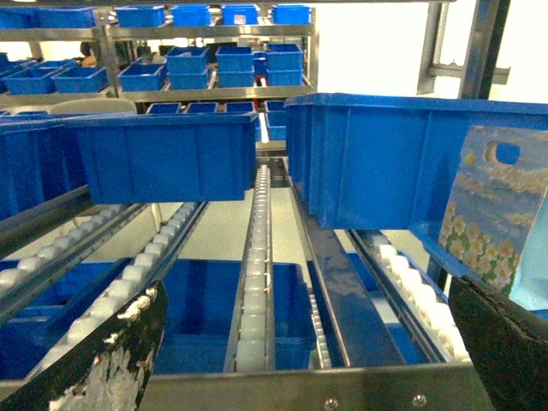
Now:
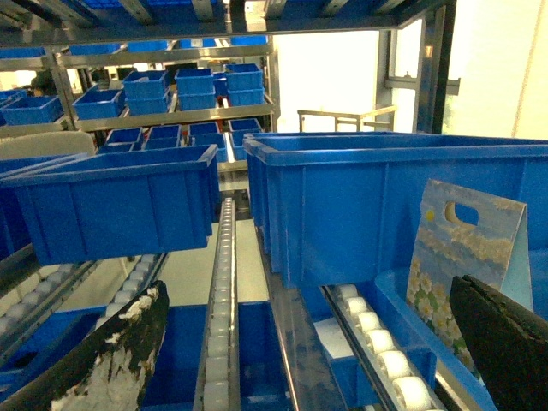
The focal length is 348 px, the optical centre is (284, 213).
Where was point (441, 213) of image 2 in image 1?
[481, 155]
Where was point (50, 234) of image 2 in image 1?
[102, 174]
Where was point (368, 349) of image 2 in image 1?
[397, 284]
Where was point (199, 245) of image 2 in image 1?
[237, 197]
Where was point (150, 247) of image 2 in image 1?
[191, 195]
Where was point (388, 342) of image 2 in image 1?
[417, 278]
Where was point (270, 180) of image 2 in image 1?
[315, 122]
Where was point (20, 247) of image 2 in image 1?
[77, 187]
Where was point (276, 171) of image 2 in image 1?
[322, 112]
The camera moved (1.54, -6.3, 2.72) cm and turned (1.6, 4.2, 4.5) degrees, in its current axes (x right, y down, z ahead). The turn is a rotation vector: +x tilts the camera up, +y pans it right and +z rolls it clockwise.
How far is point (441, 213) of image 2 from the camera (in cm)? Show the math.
Match in image 1: (481, 155)
Lens distortion: small
With the camera's turn undone = (481, 155) rotated by (-1.6, -4.2, -4.5) degrees = (443, 153)
Disparity in y = 153 - 213 = -60 px
Pixels from centre = 153 - 213 = -60 px
Depth = (focal length · move down - pixels from centre · move ahead) / disparity = (348 · (-6.3) - (-60) · 2.72) / (-60) = (-2192.4 - (-163.2)) / (-60) = -2029.2 / (-60) = 33.8 cm
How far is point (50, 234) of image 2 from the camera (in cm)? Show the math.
Match in image 1: (102, 174)
Lens distortion: small
With the camera's turn undone = (102, 174) rotated by (-1.6, -4.2, -4.5) degrees = (66, 198)
Disparity in y = 198 - 234 = -36 px
Pixels from centre = 198 - 213 = -15 px
Depth = (focal length · move down - pixels from centre · move ahead) / disparity = (348 · (-6.3) - (-15) · 2.72) / (-36) = (-2192.4 - (-40.8)) / (-36) = -2151.6 / (-36) = 59.8 cm
